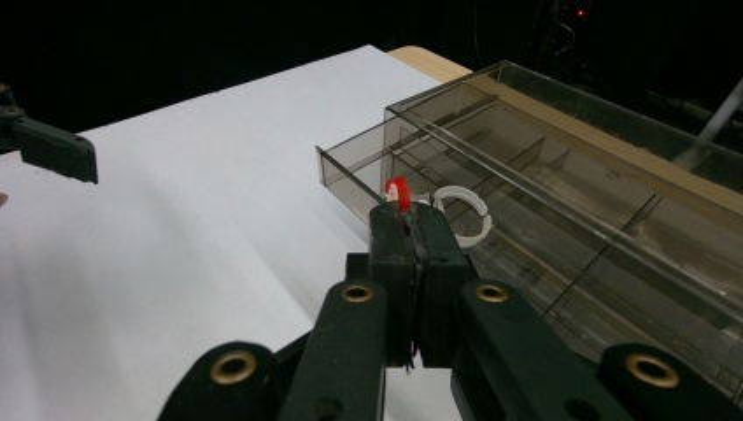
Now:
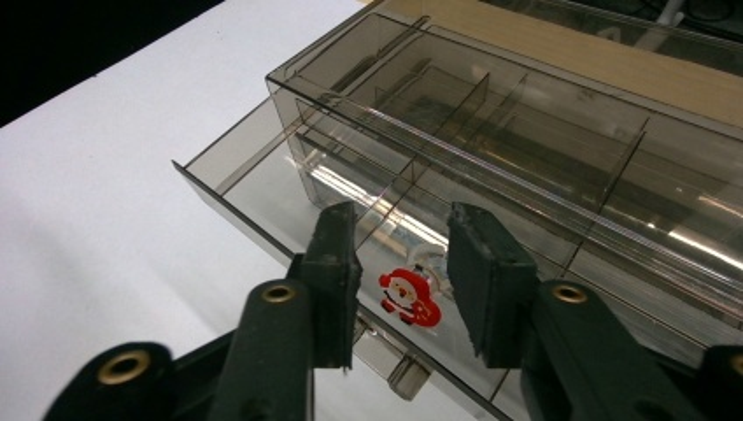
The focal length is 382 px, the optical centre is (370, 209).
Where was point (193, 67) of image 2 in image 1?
[295, 100]
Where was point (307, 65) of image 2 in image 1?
[415, 106]
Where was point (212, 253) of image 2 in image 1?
[295, 236]
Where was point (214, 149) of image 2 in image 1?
[344, 145]
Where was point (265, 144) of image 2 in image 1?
[373, 153]
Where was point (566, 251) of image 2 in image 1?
[591, 259]
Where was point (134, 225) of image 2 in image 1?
[234, 203]
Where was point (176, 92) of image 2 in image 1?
[279, 115]
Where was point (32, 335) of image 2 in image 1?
[144, 265]
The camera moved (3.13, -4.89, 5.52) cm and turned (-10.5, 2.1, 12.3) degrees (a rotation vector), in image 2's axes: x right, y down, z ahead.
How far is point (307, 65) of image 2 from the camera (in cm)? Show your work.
Same point in image 1: (415, 106)
Lens distortion: small
Without the rotation = (415, 106) rotated by (10.5, -2.1, -12.3) degrees = (371, 21)
Shift in x = 371 - 307 = 64 px
Pixels from centre = 371 - 370 = 1 px
Depth = (focal length * move right - pixels from centre * move ahead) / shift = (382 * 3.13 - 1 * 5.52) / 64 = (1195.66 - 5.52) / 64 = 1190.14 / 64 = 18.6 cm
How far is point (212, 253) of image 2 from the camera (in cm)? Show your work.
Same point in image 1: (295, 236)
Lens distortion: small
Without the rotation = (295, 236) rotated by (10.5, -2.1, -12.3) degrees = (280, 183)
Shift in y = 183 - 253 = -70 px
Pixels from centre = 183 - 209 = -26 px
Depth = (focal length * move down - pixels from centre * move ahead) / shift = (382 * (-4.89) - (-26) * 5.52) / (-70) = (-1867.98 - (-143.52)) / (-70) = -1724.46 / (-70) = 24.6 cm
